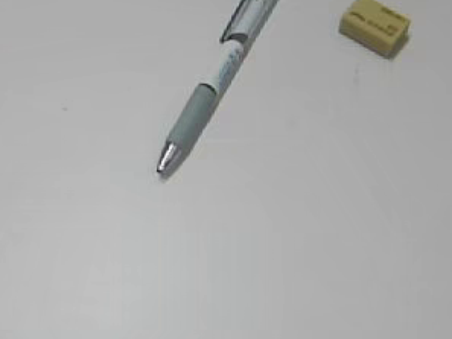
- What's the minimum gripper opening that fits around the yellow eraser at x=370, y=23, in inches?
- Roughly 0.9 in.
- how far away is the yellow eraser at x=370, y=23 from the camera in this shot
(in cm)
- Roughly 39.5 cm.
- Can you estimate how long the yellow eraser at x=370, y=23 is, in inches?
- Roughly 1.3 in.
